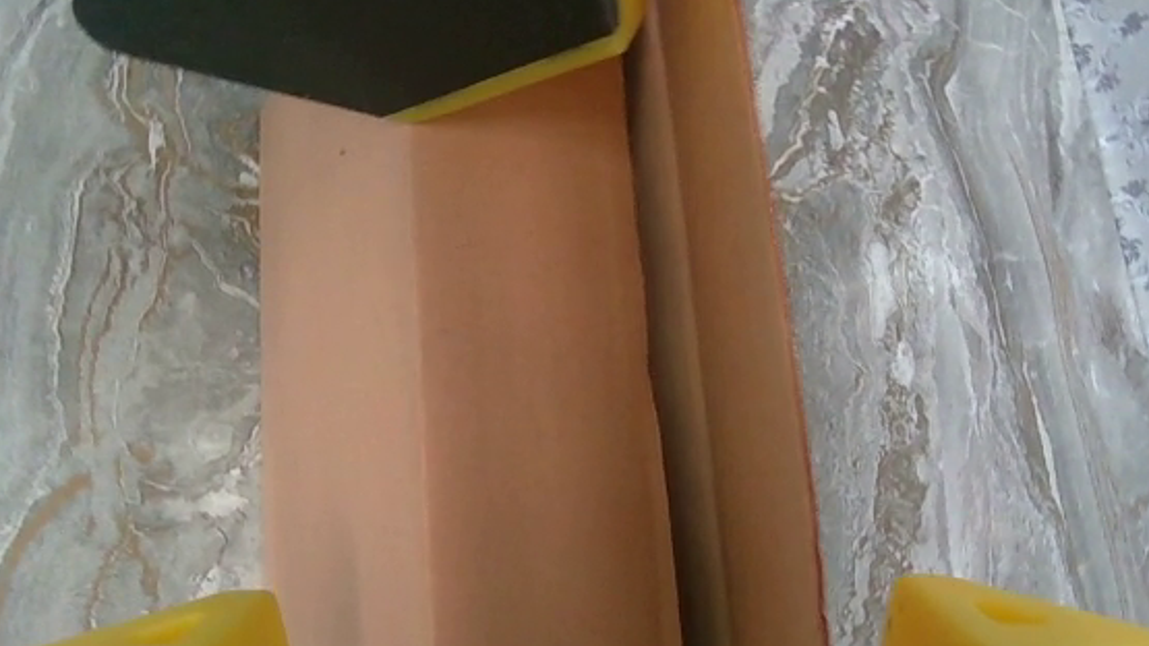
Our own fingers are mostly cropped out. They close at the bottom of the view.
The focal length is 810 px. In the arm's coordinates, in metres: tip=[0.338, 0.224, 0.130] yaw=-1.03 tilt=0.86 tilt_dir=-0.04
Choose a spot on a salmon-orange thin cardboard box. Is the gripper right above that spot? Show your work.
Salmon-orange thin cardboard box: at (541, 508)
Where the gripper would land: (536, 611)
Gap right in the image ≈ 0.001 m
Gap up in the image ≈ 0.013 m
Image right, in the arm's axes = (cos(yaw), sin(yaw)) = (cos(-1.03), sin(-1.03)) = (0.515, -0.857)
Image up, in the arm's axes = (-sin(yaw), cos(yaw)) = (0.857, 0.515)
Move = gap right × image right + gap up × image up = 0.001 × (0.515, -0.857) + 0.013 × (0.857, 0.515) = (0.012, 0.006) m
New position = tip + move = (0.338, 0.224) + (0.012, 0.006) = (0.350, 0.230) m
Length of the move = √(0.012² + 0.006²) = 0.013 m
Lined up (within 0.02 m)? 0.013 < 0.02, so yes
